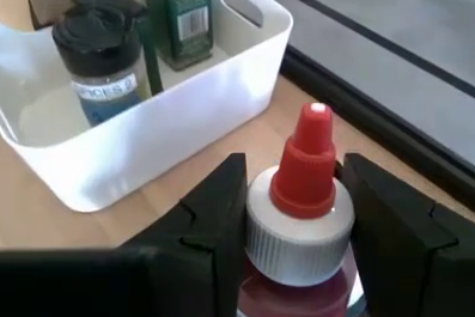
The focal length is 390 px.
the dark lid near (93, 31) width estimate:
1.6 in
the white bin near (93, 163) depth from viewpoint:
8.5 in
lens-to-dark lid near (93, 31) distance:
8.3 in
